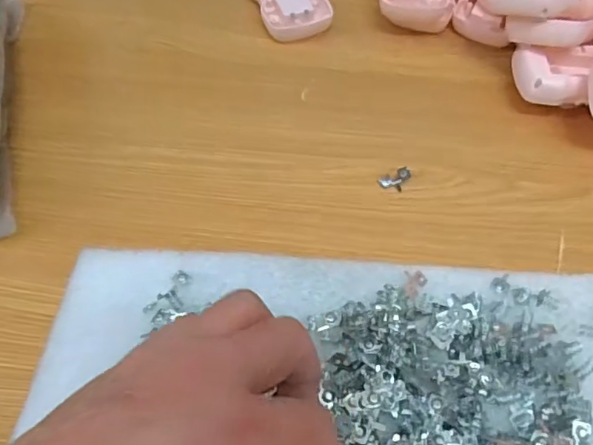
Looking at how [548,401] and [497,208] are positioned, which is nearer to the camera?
[548,401]

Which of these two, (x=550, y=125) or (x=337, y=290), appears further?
(x=550, y=125)

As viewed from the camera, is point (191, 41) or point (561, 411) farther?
point (191, 41)

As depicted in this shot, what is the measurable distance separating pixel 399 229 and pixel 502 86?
5.90 inches

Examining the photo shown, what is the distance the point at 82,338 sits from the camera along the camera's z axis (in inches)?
11.22

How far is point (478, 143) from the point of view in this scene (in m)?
0.368

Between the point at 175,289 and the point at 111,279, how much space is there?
36 millimetres

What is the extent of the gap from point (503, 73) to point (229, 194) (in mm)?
228

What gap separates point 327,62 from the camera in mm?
415

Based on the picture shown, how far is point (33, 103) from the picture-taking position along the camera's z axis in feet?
1.273

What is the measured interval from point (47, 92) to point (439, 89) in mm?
288

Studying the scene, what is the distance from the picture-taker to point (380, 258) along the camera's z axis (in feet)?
1.045

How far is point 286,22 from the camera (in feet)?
1.389

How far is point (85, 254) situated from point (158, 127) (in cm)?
10.9

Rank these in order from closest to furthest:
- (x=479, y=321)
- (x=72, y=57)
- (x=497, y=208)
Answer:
1. (x=479, y=321)
2. (x=497, y=208)
3. (x=72, y=57)

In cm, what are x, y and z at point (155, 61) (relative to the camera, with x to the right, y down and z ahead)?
(-10.9, -12.4, 41.6)

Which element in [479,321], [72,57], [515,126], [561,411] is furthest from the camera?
[72,57]

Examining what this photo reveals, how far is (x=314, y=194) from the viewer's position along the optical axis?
0.353 meters

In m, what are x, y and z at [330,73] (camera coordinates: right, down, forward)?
(0.026, -0.115, 0.408)

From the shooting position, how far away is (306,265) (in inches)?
12.33

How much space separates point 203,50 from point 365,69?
129 mm

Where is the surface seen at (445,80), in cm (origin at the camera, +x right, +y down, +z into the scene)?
(11.4, -10.9, 40.1)

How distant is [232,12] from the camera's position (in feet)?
1.478
